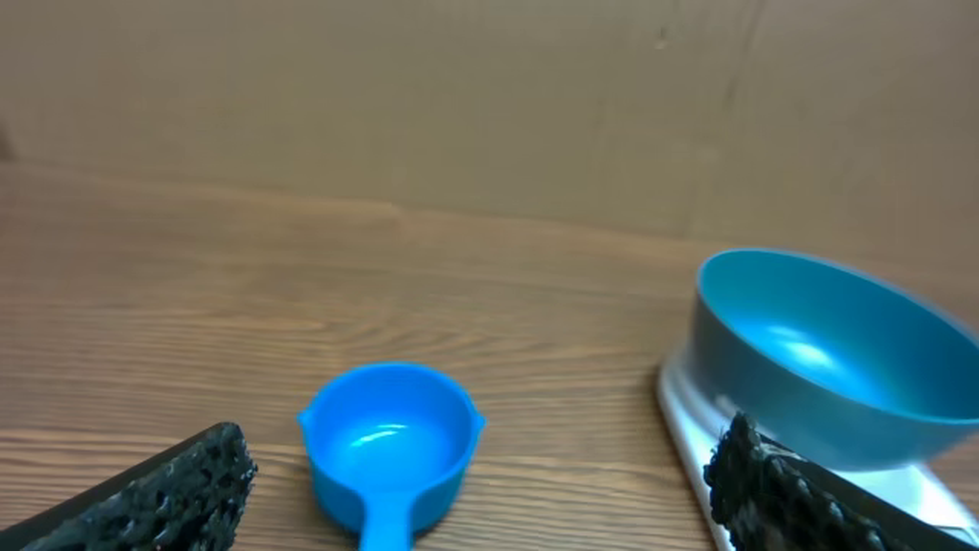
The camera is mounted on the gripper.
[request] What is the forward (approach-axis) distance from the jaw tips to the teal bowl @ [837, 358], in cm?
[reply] 22.5 cm more.
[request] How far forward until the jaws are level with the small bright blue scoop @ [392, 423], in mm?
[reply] Roughly 157 mm.
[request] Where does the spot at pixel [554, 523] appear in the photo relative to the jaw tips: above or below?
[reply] In the photo, the spot at pixel [554, 523] is below the jaw tips.
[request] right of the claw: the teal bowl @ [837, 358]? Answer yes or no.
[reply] Yes
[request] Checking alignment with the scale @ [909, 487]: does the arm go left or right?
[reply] My answer: right.
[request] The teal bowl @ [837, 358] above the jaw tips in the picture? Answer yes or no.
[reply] Yes.
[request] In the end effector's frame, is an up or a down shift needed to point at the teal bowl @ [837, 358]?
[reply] Go down.
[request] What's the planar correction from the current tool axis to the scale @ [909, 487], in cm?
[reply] You'd move 25.1 cm right and 17.1 cm down.
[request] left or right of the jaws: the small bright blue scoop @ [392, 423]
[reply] Left, I think.
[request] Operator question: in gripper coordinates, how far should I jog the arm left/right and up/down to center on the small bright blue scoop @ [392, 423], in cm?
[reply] You'd move 5.9 cm left and 13.7 cm down.
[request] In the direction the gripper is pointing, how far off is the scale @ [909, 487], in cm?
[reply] The scale @ [909, 487] is 13.9 cm ahead.
